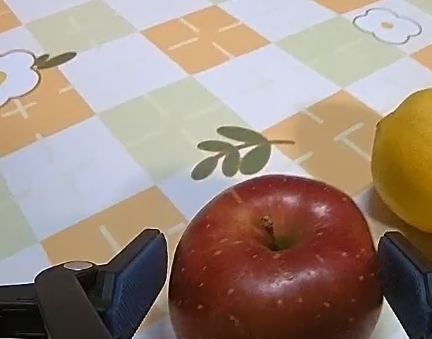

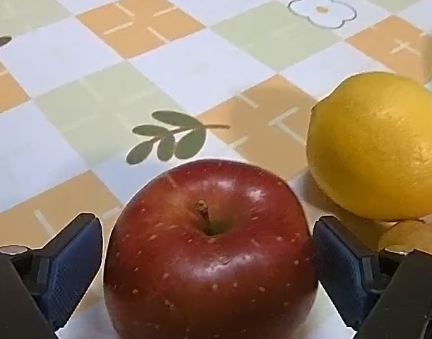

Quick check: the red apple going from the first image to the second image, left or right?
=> Left
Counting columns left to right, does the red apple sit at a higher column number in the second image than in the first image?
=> No
